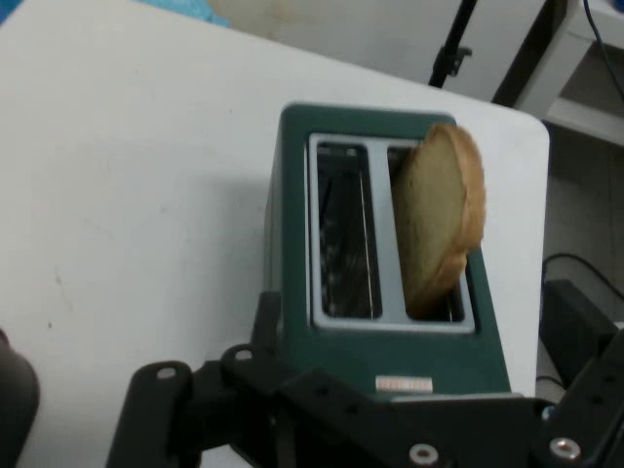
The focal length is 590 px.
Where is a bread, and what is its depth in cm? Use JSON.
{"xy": [440, 228], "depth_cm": 35.3}
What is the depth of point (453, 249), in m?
0.34
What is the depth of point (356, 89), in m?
0.67
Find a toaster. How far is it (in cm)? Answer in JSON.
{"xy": [293, 245], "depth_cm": 35.5}
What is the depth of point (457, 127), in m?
0.36
